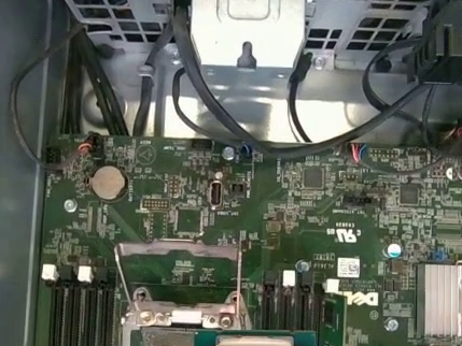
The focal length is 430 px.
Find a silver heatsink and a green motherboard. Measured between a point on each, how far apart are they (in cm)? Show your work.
Silver heatsink: pixel (459, 297), depth ~ 24.2 cm
Green motherboard: pixel (332, 219), depth ~ 25.6 cm
Difference across the image ~ 8.2 cm
Depth difference = 25.6 - 24.2 = 1.4 cm
Distance = sqrt(difference across the image**2 + depth difference**2) = sqrt(8.2**2 + 1.4**2) = 8.3 cm
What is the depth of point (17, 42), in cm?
22.4
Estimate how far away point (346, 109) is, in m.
0.275
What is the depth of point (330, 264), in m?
0.254
